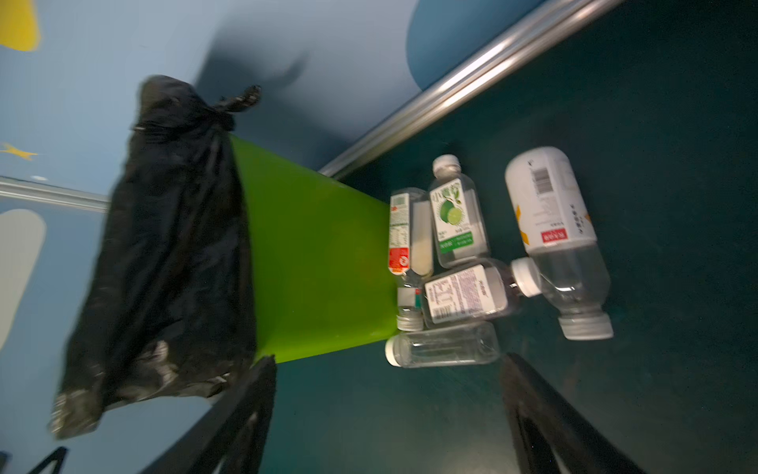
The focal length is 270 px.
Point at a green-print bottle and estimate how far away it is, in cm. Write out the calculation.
Position in the image: (459, 224)
Endpoints: (441, 156), (465, 261)
Span in pixels = sqrt((465 - 441)^2 + (261 - 156)^2) = 108 px
True span: about 15.6 cm
Depth = focal length * true span / span in pixels = 270 * 15.6 / 108 = 39.0 cm
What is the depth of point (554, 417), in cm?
6.7
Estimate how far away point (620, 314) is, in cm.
26.8
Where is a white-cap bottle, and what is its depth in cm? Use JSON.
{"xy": [556, 229], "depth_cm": 26.4}
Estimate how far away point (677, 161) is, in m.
0.26
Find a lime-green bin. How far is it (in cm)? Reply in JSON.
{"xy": [325, 290], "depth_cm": 33.5}
